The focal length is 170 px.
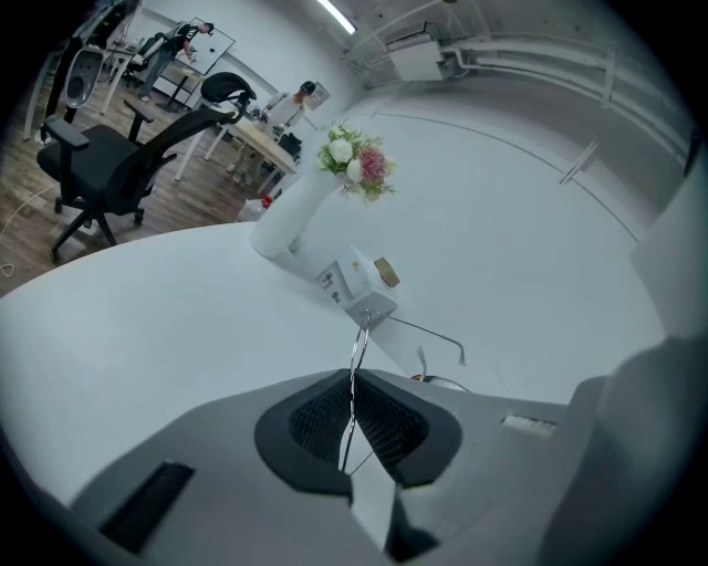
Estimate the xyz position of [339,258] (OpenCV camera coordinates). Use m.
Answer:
(-0.070, -0.133, 0.815)

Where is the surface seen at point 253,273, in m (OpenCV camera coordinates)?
(-0.203, -0.023, 0.313)

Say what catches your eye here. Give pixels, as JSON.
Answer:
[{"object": "glasses", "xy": [361, 344]}]

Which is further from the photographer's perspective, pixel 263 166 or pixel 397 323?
pixel 263 166

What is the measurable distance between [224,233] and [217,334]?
22.4cm

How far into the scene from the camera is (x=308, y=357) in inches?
11.74

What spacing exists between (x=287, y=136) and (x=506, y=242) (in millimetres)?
4524

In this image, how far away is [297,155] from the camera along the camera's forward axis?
128.67 inches

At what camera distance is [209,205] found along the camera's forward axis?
1279mm

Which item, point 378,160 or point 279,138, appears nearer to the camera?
point 378,160

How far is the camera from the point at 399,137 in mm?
1403

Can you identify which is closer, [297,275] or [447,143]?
[297,275]

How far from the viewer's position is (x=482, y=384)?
1.785 ft

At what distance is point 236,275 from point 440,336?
2.656 ft

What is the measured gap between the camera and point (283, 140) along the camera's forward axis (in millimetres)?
2943

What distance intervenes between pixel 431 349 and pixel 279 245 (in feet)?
2.51

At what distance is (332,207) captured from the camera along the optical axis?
159.3 centimetres

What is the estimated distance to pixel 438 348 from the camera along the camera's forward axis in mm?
706
